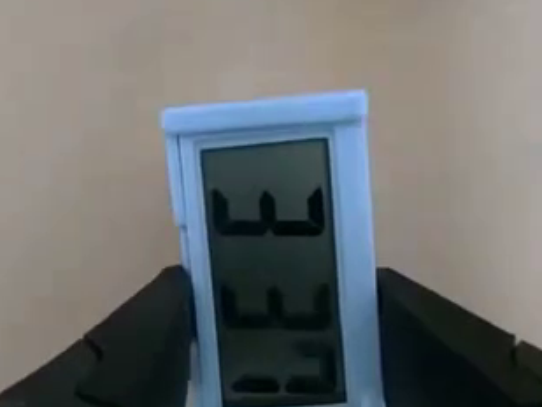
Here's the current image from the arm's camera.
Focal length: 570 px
Quick check: how far is the point at [518, 253] from the pale blue flat rectangle at pixel [276, 271]?
Options: 125 mm | 71 mm
Answer:
71 mm
Looking at this photo, is the point at [193, 102] farther from the camera than the pale blue flat rectangle at pixel [276, 271]?
Options: No | Yes
Answer:
Yes
Measure how far the point at [135, 300] and the point at [92, 335] are from each other. Give it in millimeters.
Answer:
14 mm.
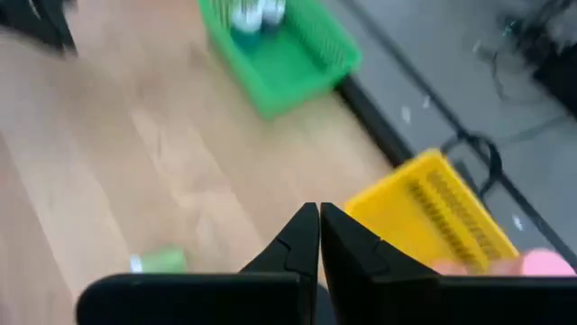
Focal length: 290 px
Quick check: how far is the green tray at pixel [274, 45] from the point at [4, 201]?
Options: 290 mm | 2252 mm | 574 mm | 1137 mm
Answer:
290 mm
Looking at this photo, is the green tray at pixel [274, 45] farther from the camera than the point at [372, 15]?
Options: Yes | No
Answer:
No
Measure how far the point at [295, 188] and the point at [544, 223] are from each other.
Options: 1178 mm | 2481 mm
Answer:
1178 mm
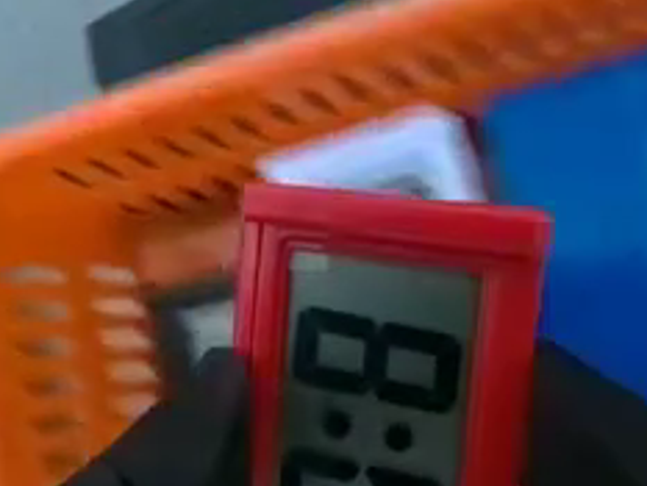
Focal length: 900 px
Quick check: how far is the digit display at pixel [392, 445] from the point at [454, 429], in millimeters?
Answer:
7 mm.
Looking at this photo, is the digit display at pixel [392, 445] farther from the camera than the point at [442, 184]?
Options: No | Yes
Answer:
No
Measure how far the point at [329, 462] and the point at [151, 473] are from each other.
Options: 10 mm | 29 mm | 17 mm | 5 mm
Answer:
29 mm
